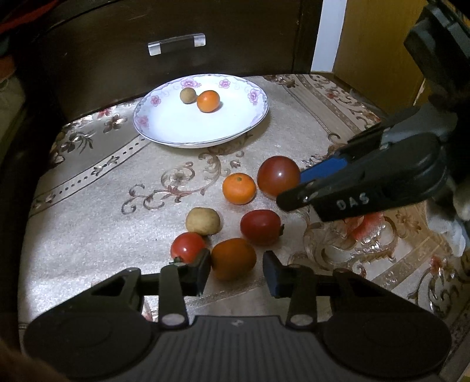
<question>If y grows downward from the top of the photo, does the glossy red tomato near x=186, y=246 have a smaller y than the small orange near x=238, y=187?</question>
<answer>no</answer>
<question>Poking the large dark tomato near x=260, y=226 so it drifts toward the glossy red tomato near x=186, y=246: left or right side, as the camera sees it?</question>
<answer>right</answer>
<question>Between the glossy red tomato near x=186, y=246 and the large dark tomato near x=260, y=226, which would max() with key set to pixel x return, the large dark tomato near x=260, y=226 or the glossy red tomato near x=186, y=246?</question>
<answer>the large dark tomato</answer>
